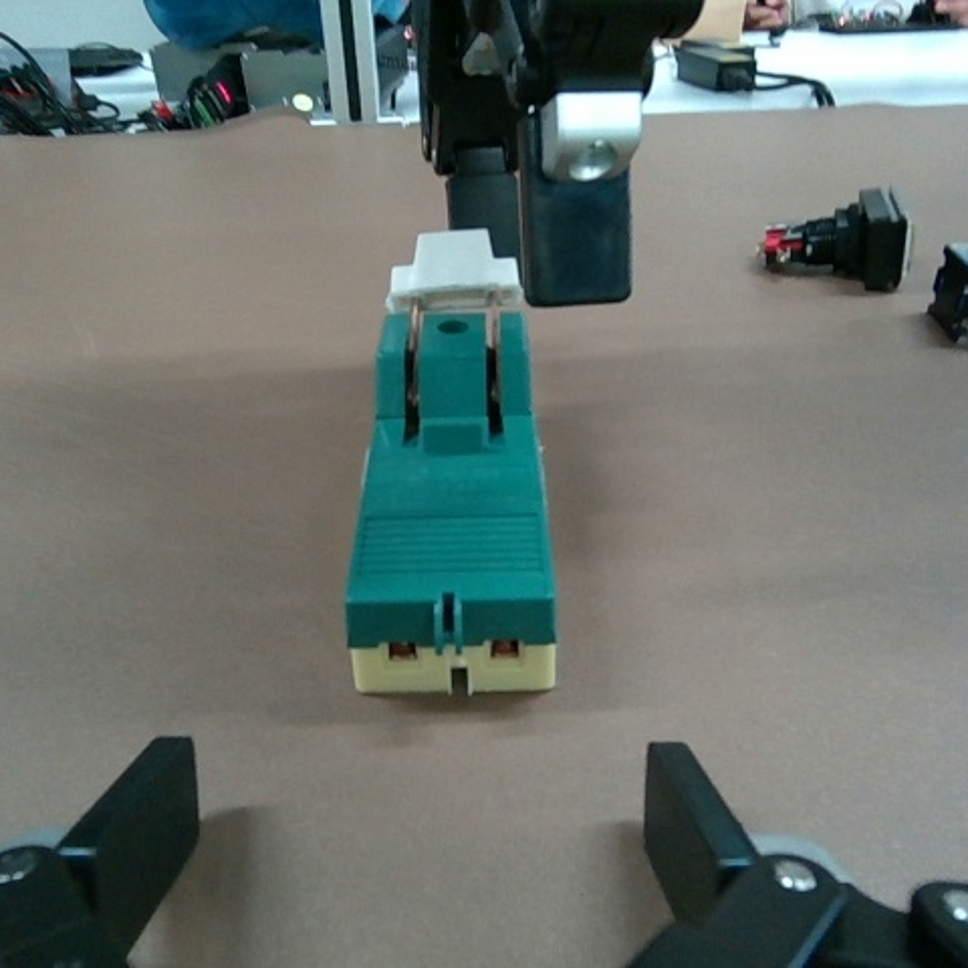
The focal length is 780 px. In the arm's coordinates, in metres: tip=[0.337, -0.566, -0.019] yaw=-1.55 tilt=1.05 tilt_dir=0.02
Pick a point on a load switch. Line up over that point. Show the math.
Load switch: at (448, 507)
Going straight down, the gripper lands at: (423, 788)
Offset right in the picture ≈ 0.007 m
Offset up in the picture ≈ 0.048 m
Picture right, in the arm's axes = (cos(yaw), sin(yaw)) = (cos(-1.55), sin(-1.55)) = (0.021, -1.000)
Picture up, in the arm's axes = (-sin(yaw), cos(yaw)) = (1.000, 0.021)
Move = offset right · picture right + offset up · picture up = 0.007 · (0.021, -1.000) + 0.048 · (1.000, 0.021) = (0.048, -0.006) m
Target = tip + move = (0.337, -0.566) + (0.048, -0.006) = (0.385, -0.572) m
Length of the move = √(0.048² + (-0.006)²) = 0.048 m
Lined up already (within 0.02 m)? 0.048 ≥ 0.02, so no
